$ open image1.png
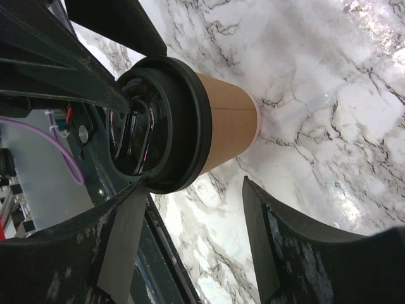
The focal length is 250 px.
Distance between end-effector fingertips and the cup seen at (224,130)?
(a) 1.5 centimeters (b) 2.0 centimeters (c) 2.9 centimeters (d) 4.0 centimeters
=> d
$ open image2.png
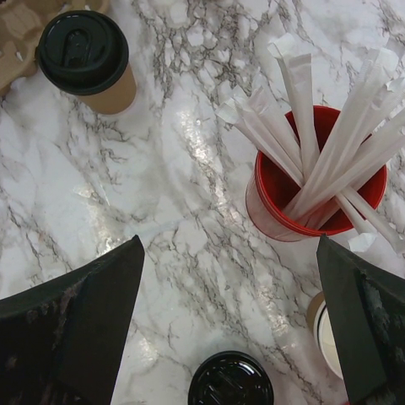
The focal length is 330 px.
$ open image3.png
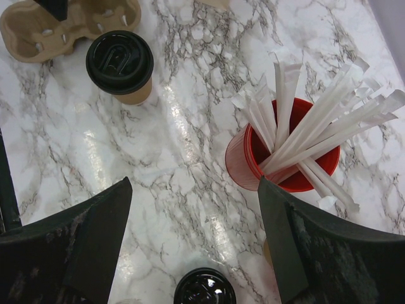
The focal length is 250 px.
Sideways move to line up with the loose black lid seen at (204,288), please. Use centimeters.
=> right: 0.6 centimeters
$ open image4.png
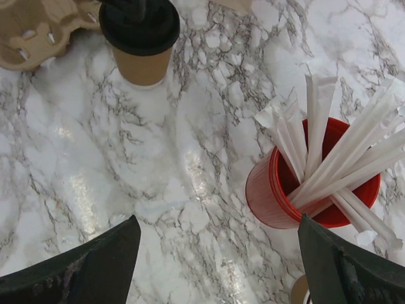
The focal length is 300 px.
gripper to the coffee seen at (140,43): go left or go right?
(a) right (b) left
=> b
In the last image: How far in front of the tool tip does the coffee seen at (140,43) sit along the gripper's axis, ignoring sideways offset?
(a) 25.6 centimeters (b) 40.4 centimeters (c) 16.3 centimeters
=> a
